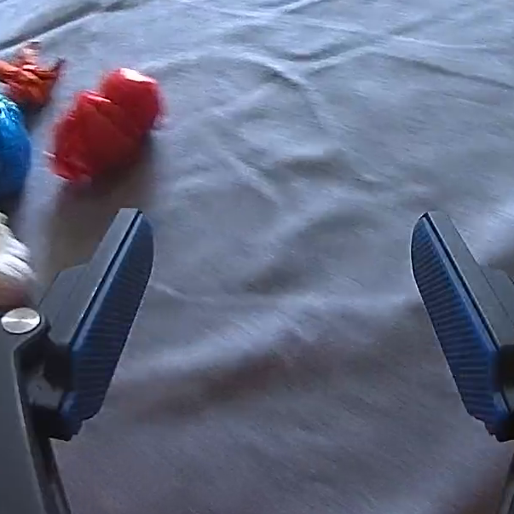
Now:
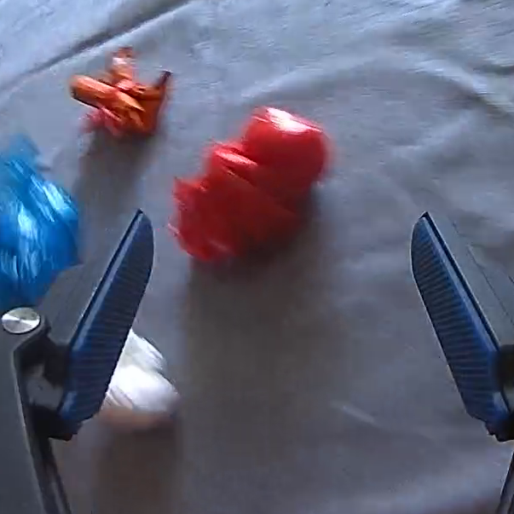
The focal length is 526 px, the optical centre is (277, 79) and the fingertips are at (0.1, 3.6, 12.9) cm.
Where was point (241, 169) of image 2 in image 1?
[98, 104]
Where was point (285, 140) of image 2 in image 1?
[131, 86]
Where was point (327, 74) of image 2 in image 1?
[176, 62]
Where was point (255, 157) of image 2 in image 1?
[110, 97]
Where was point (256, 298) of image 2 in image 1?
[102, 209]
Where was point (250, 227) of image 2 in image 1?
[101, 151]
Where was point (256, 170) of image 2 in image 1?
[109, 105]
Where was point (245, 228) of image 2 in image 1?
[98, 153]
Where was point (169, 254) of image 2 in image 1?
[43, 179]
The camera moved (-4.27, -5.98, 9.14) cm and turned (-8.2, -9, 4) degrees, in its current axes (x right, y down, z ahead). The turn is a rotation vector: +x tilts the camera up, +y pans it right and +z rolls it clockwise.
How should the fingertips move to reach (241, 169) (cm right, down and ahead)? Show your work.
Match in image 1: (98, 104)
Lens distortion: small
With the camera's turn undone = (98, 104) rotated by (8.2, 9, -4) degrees = (186, 38)
Parallax in y = 38 − 169 = -131 px
Pixels from centre = 38 − 79 = -41 px
Depth = (focal length × move down − pixels from centre × move ahead) / parallax = (526 × (-5.98) − (-41) × 9.14) / (-131) = (-3145.48 − (-374.74)) / (-131) = -2770.74 / (-131) = 21.2 cm
Right of the camera = (x − centre x) × depth / focal length = (241 − 277) × 21.2 / 526 = -1.5 cm
Down from the camera = (y − centre y) × depth / focal length = (169 − 79) × 21.2 / 526 = 3.6 cm
Offset = (right, down, depth) − fingertips = (-1.5, 3.6, 21.2) − (0.1, 3.6, 12.9) = (-1.6, 0.0, 8.3) cm
If I closed now, would that point be between the fingertips? no
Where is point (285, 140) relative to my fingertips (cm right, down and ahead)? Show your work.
Match in image 1: (131, 86)
Lens distortion: small
With the camera's turn undone = (131, 86) rotated by (8.2, 9, -4) degrees = (215, 18)
Parallax in y = 18 − 140 = -122 px
Pixels from centre = 18 − 79 = -61 px
Depth = (focal length × move down − pixels from centre × move ahead) / parallax = (526 × (-5.98) − (-61) × 9.14) / (-122) = (-3145.48 − (-557.54)) / (-122) = -2587.94 / (-122) = 21.2 cm
Right of the camera = (x − centre x) × depth / focal length = (285 − 277) × 21.2 / 526 = 0.3 cm
Down from the camera = (y − centre y) × depth / focal length = (140 − 79) × 21.2 / 526 = 2.5 cm
Offset = (right, down, depth) − fingertips = (0.3, 2.5, 21.2) − (0.1, 3.6, 12.9) = (0.2, -1.1, 8.3) cm
If I closed now, would that point be between the fingertips? no
